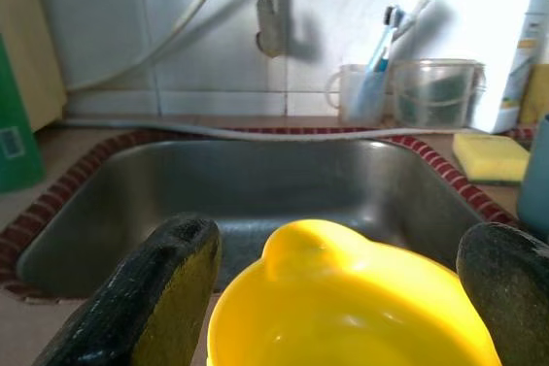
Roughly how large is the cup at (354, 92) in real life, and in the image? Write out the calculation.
Real size ≈ 8.4 cm
Edge pixels: (351, 124), (357, 65)
Apparent size = √((357 − 351)² + (124 − 65)²) = 59 px
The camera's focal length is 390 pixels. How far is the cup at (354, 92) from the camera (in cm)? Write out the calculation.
Depth = focal length × real size ÷ apparent size = 390 × 8.4 ÷ 59 = 55.5 cm
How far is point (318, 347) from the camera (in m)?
0.18
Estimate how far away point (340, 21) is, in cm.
56.9
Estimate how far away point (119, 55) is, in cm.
54.6
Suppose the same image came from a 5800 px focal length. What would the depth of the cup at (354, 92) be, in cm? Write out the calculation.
Depth = focal length × real size ÷ apparent size = 5800 × 8.4 ÷ 59 = 825.8 cm
